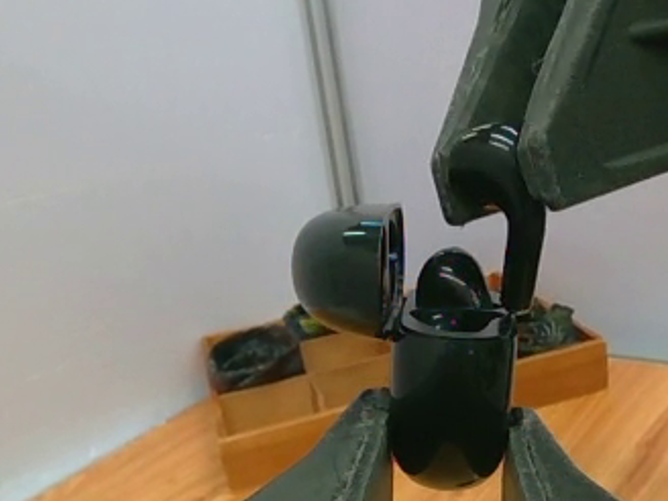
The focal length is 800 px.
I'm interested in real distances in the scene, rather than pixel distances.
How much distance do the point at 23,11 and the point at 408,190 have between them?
451 millimetres

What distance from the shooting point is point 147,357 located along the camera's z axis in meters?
0.826

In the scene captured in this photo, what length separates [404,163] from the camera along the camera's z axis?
3.195 ft

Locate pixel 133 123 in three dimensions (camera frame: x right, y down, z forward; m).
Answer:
(-0.188, -0.120, 0.806)

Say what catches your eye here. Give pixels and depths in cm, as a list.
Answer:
- black charging case (451, 396): 11.8 cm

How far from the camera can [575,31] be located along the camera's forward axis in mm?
128

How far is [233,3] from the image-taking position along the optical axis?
2.931 feet

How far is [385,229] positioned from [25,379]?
2.216ft

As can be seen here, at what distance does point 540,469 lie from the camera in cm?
10.2

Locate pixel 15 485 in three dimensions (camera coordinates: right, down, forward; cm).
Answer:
(-27.6, 20.6, 72.2)

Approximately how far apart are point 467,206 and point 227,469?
1.795ft

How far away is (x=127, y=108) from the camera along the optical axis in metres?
0.799

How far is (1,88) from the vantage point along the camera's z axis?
0.710m

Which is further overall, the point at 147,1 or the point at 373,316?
the point at 147,1

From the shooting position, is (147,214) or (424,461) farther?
(147,214)

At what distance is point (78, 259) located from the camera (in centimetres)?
76.7

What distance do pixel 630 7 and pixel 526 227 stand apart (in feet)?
0.140
